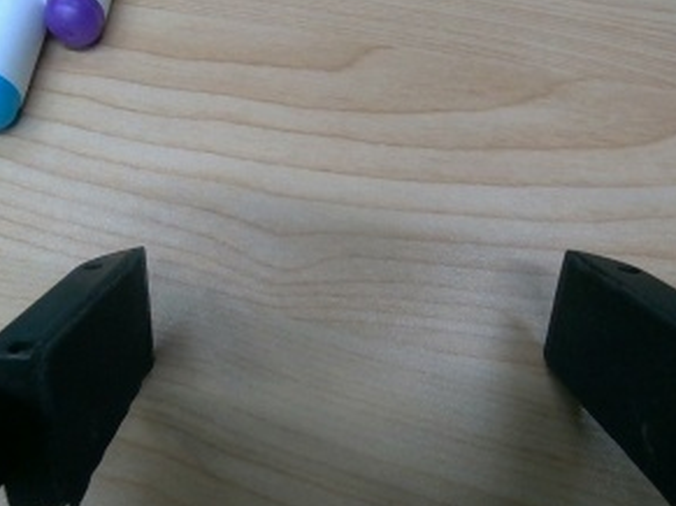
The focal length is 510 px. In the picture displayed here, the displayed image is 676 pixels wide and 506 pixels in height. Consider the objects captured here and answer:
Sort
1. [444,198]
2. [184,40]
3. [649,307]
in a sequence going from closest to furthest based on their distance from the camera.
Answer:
1. [649,307]
2. [444,198]
3. [184,40]

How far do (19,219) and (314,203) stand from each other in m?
0.069

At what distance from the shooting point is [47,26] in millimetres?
134

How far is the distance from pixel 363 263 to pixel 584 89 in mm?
82

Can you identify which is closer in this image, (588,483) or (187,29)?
(588,483)

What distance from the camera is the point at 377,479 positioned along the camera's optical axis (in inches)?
3.65

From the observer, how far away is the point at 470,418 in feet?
0.325

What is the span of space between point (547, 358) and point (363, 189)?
0.054m

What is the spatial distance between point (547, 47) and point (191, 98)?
102 mm

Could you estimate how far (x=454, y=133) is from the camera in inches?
5.18

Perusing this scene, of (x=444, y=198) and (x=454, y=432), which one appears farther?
(x=444, y=198)

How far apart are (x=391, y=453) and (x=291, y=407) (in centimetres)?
2.1

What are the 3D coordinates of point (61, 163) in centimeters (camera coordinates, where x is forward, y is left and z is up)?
(12.0, 6.9, 2.2)

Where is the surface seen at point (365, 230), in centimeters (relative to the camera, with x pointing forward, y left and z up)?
(11.7, -0.6, 0.5)

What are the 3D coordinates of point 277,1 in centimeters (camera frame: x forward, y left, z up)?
(15.3, 1.9, 7.7)

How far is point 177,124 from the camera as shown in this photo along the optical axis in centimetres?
12.8

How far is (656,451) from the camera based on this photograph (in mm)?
71

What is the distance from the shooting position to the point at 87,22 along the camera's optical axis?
132mm

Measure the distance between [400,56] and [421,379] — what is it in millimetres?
91

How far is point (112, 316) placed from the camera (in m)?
0.073

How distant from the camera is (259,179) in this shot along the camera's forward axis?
12.2cm

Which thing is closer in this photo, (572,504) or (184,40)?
(572,504)

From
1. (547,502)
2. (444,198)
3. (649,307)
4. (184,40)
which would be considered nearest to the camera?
(649,307)
